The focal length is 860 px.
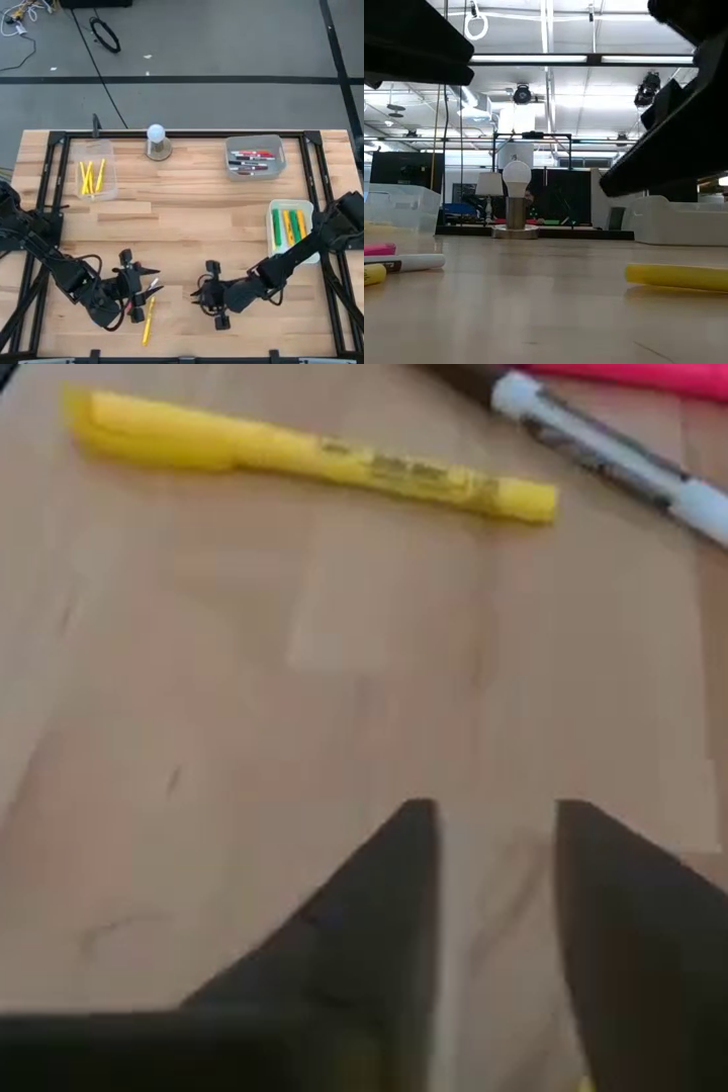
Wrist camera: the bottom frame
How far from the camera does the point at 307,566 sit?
202 mm

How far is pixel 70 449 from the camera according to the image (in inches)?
9.11

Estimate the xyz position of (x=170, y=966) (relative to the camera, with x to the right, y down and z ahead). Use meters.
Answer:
(-0.033, 0.041, 0.152)

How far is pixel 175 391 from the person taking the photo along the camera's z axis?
243 mm

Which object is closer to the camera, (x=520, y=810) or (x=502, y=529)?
(x=520, y=810)

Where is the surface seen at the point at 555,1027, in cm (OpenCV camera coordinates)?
(3.2, 5.0, 14.2)

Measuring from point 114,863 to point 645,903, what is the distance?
0.374 ft

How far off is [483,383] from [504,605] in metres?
0.075

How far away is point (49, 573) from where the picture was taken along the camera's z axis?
20.6cm

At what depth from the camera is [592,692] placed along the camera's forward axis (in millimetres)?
178

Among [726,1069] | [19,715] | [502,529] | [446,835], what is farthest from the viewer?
[502,529]

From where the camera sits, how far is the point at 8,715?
0.184 metres

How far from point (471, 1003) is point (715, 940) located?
8.3cm

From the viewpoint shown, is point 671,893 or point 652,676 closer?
point 671,893

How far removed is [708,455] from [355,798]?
0.442 feet

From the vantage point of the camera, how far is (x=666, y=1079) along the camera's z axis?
0.229 feet

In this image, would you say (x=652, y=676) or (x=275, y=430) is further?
(x=275, y=430)

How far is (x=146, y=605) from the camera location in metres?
0.198

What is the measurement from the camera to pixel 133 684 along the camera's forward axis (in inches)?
7.33

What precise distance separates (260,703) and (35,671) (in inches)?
2.00

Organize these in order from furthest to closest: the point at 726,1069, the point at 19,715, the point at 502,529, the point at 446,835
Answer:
the point at 502,529
the point at 19,715
the point at 446,835
the point at 726,1069

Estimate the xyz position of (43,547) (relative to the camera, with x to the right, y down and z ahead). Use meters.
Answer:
(-0.078, -0.044, 0.211)

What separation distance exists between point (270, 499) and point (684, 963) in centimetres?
17.5
